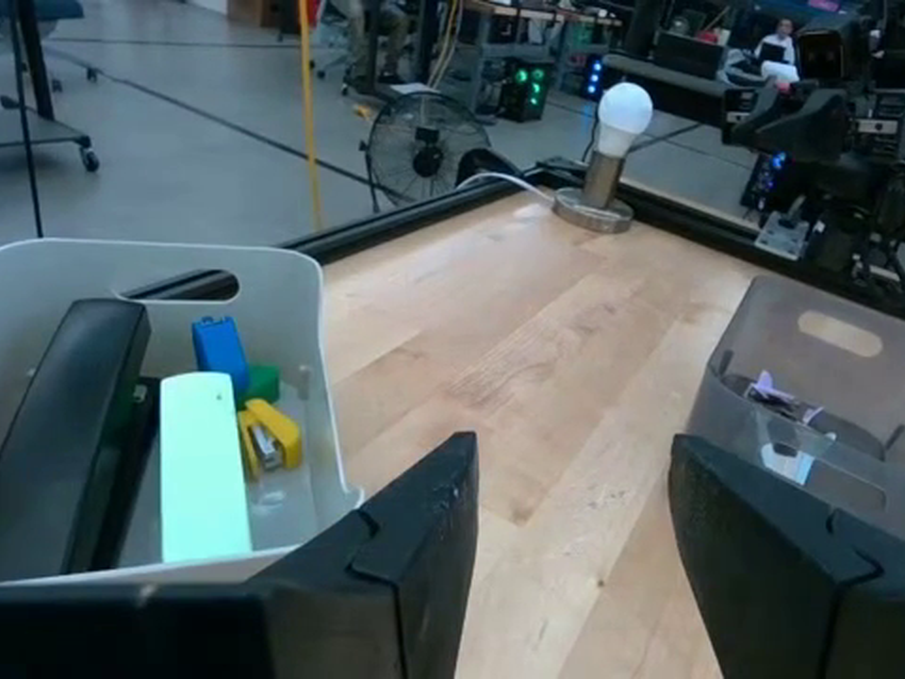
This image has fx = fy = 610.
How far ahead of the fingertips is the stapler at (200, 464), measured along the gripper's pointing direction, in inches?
3.9
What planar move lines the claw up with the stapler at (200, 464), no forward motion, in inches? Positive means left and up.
[5.0, -2.5]
